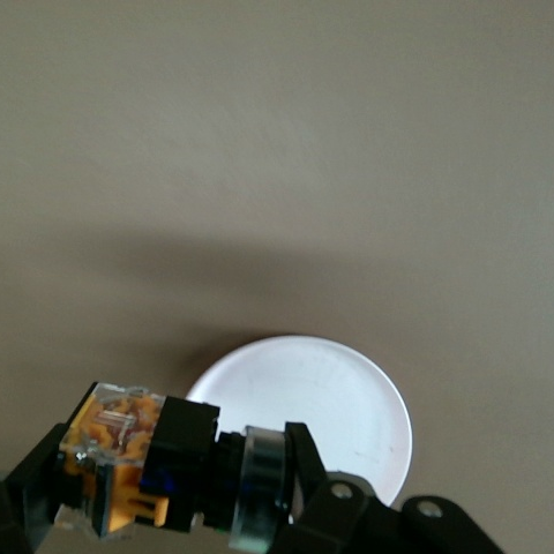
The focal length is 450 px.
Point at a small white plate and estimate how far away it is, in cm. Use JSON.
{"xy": [314, 381], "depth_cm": 35.0}
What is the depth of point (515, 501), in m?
0.369
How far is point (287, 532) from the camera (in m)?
0.090
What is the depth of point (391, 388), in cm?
33.9
